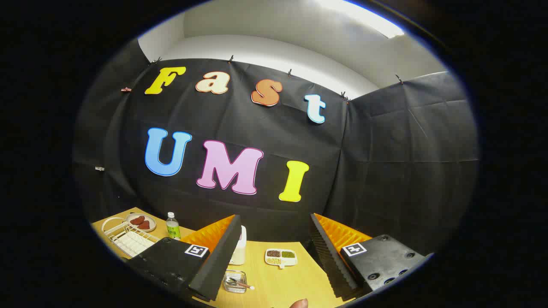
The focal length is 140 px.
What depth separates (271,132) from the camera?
86.2 centimetres

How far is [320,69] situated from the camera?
117.2 cm

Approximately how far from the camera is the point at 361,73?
143.4cm

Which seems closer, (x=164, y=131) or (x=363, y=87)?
(x=164, y=131)

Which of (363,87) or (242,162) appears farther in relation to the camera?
(363,87)

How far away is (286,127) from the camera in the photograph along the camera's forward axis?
2.947ft

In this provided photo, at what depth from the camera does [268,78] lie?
2.957 ft

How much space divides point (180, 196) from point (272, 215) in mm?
574

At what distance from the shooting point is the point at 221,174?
0.740 metres

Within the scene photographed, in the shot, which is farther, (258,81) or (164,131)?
(258,81)

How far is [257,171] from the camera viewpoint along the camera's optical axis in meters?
0.807

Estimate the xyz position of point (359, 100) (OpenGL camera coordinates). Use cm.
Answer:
(70.5, 58.3, -95.0)

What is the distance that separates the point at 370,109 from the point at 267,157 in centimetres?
89.1

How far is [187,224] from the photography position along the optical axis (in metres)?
0.638

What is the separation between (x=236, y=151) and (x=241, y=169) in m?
0.121

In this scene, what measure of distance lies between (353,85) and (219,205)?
6.319 feet

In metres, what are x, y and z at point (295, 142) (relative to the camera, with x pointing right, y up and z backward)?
(0.118, 0.130, -0.902)
